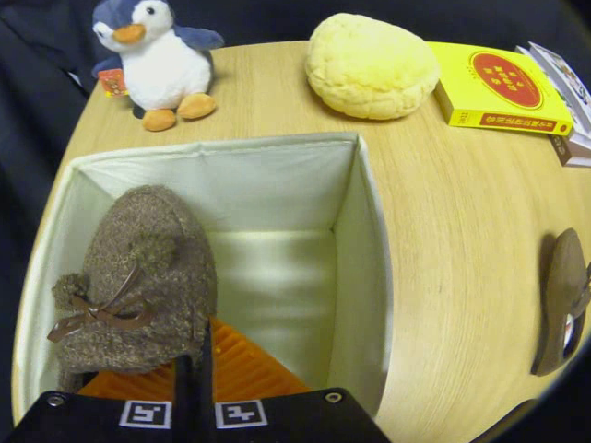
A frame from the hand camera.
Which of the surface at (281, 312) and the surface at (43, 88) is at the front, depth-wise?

the surface at (281, 312)

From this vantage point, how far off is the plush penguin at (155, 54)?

27.9cm

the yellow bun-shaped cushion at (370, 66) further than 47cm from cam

no

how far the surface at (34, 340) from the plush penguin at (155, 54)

35.7cm

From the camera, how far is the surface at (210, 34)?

28.7cm

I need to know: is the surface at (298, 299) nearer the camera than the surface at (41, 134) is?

yes

